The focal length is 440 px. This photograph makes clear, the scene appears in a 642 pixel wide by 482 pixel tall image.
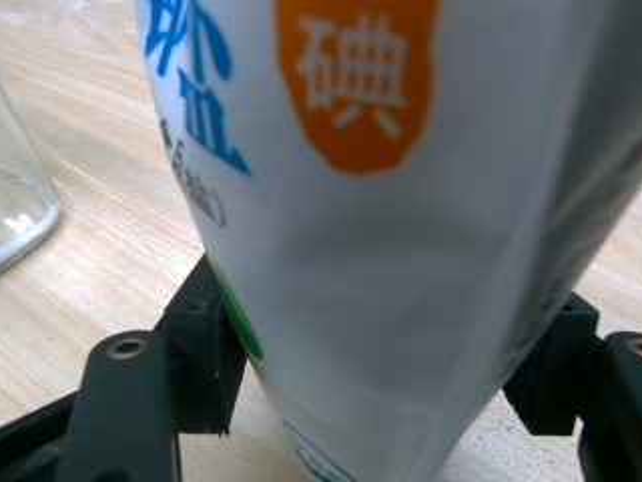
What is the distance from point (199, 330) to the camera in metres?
0.070

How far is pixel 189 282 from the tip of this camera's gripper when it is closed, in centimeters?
4.7

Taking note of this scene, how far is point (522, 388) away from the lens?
0.079 meters

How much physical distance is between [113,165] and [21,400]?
0.343 ft

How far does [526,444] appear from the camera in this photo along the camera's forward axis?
0.118 m

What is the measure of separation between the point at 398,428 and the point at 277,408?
0.024 meters

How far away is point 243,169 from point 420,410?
45 millimetres

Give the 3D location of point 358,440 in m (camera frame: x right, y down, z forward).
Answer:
(0.006, 0.033, 0.072)

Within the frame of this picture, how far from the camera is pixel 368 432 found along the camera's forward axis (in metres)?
0.070

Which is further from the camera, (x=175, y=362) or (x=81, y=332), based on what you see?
(x=81, y=332)

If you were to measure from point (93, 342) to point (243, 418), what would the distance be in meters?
0.053

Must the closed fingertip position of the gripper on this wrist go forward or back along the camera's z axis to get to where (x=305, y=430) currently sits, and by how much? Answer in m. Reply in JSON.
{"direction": "back", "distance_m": 0.036}

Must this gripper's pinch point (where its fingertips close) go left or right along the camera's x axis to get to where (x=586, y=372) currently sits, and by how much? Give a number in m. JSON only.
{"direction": "right", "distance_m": 0.035}

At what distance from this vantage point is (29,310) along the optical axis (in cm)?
13.9

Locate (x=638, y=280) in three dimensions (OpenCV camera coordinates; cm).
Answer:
(11.6, 1.4, 15.8)

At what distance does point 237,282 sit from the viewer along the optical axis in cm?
6.1

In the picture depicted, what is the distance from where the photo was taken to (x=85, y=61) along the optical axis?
10.02 inches

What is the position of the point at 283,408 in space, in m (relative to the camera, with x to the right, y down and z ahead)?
(-0.007, 0.030, 0.078)

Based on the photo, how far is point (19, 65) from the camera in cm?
24.7

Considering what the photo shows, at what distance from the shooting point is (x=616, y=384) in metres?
0.061

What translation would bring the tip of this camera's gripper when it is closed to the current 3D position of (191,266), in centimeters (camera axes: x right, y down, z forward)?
(-5.5, 0.2, 4.2)

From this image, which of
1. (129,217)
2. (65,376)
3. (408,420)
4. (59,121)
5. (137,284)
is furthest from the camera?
(59,121)

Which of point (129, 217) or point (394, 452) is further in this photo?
point (129, 217)

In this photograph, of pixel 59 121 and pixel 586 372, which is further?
pixel 59 121

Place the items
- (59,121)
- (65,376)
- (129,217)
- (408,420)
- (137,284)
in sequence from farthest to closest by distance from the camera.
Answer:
(59,121)
(129,217)
(137,284)
(65,376)
(408,420)

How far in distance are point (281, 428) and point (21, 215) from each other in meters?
0.112
